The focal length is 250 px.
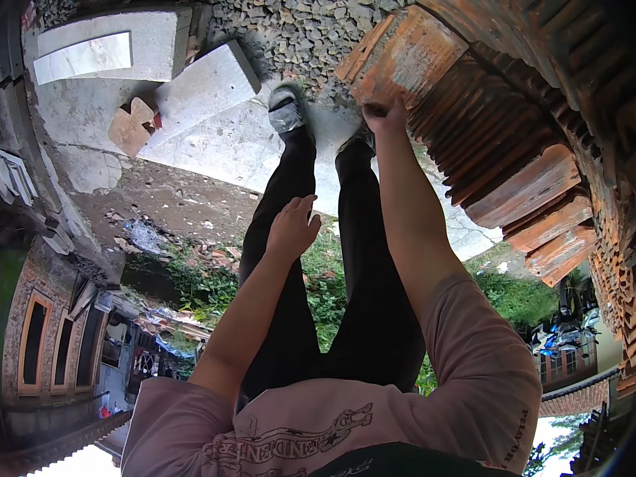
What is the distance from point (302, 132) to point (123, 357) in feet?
20.600

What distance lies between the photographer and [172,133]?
28.24 inches

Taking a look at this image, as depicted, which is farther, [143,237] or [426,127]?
[143,237]

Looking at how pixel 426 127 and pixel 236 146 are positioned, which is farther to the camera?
pixel 236 146

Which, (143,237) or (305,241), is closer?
(305,241)

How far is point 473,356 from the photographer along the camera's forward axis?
0.661 feet

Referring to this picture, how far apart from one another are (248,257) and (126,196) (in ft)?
3.984

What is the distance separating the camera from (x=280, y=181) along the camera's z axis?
2.176 feet

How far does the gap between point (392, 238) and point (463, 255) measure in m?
1.450

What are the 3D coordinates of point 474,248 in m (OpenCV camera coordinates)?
(1.070, 0.064, 1.426)

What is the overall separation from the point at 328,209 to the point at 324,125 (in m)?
0.450

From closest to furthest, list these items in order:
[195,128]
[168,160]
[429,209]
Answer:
[429,209] → [195,128] → [168,160]

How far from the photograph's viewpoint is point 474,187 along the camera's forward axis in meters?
0.420

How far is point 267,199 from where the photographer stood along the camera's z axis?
2.119 ft

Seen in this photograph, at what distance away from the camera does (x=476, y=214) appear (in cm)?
45.9

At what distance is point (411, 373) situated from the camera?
1.588ft

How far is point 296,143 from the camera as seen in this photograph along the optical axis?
72.4 centimetres

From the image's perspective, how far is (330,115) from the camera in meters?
0.776

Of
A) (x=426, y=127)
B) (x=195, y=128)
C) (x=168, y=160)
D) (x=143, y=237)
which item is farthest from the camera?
(x=143, y=237)

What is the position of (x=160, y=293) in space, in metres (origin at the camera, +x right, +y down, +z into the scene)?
(-1.344, 0.476, 1.753)

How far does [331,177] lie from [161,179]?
33.95 inches

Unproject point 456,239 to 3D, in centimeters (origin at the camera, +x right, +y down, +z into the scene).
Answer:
(87.1, 0.4, 136.3)

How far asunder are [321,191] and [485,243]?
45.90 inches
